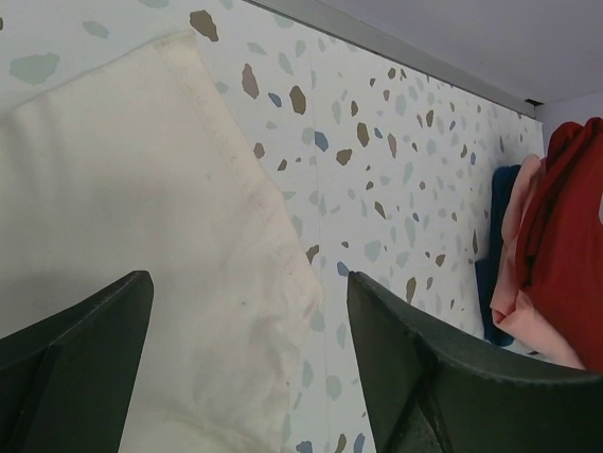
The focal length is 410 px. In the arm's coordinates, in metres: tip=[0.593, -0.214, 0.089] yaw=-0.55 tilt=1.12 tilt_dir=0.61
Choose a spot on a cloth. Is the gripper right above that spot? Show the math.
Cloth: at (126, 171)
Going straight down, the gripper lands at: (160, 276)
Gap right in the picture: about -0.020 m
Gap up in the picture: about 0.050 m
Picture right, in the arm's axes = (cos(yaw), sin(yaw)) = (cos(-0.55), sin(-0.55)) = (0.853, -0.523)
Picture up, in the arm's axes = (-sin(yaw), cos(yaw)) = (0.523, 0.853)
Move = gap right * picture right + gap up * picture up = -0.020 * (0.853, -0.523) + 0.050 * (0.523, 0.853) = (0.009, 0.053) m
New position = tip + move = (0.593, -0.214) + (0.009, 0.053) = (0.602, -0.161) m
Distance to move = sqrt(0.009^2 + 0.053^2) = 0.054 m
Lined up (within 0.02 m)? 0.054 >= 0.02, so no
